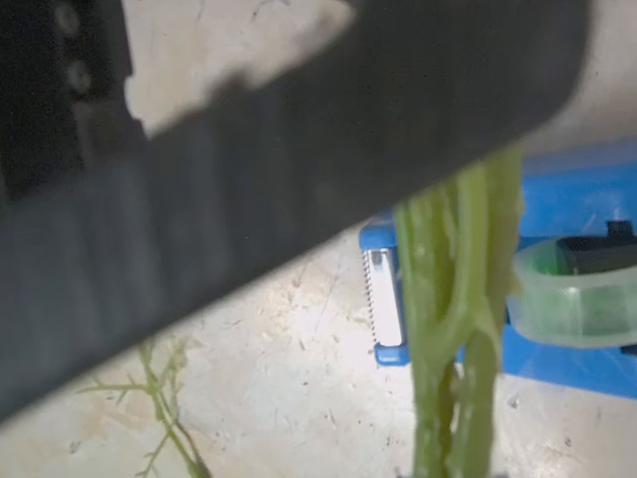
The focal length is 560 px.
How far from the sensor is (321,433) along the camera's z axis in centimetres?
23.1

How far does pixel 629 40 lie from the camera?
0.14 m

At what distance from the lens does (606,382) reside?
13.0cm

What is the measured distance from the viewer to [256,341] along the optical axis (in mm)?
239

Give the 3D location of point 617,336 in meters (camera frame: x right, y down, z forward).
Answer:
(0.063, 0.020, 0.110)

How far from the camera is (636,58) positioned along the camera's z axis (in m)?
0.14

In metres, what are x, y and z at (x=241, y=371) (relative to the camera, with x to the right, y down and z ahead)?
(-0.027, 0.048, 0.245)

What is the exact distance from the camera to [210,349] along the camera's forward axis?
0.825 ft

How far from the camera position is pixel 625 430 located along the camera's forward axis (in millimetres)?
168

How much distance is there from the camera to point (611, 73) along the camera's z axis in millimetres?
148

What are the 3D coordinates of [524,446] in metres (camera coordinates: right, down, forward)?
(0.071, 0.066, 0.188)

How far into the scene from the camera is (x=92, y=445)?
0.30m
